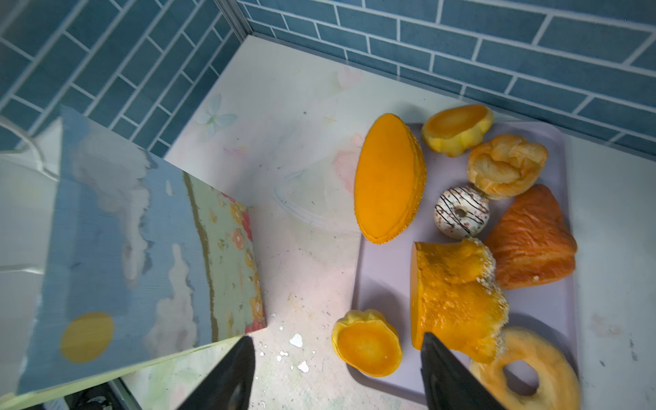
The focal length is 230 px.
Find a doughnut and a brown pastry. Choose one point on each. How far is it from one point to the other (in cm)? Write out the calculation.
Doughnut: at (463, 205), depth ~ 32.0 cm
Brown pastry: at (531, 244), depth ~ 27.4 cm
Difference in the image plane ~ 7.0 cm
Depth difference = 32.0 - 27.4 = 4.6 cm
Total distance = sqrt(difference in the image plane**2 + depth difference**2) = sqrt(7.0**2 + 4.6**2) = 8.4 cm
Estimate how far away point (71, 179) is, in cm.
17.7
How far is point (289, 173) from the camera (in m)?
0.434
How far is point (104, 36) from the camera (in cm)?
41.9
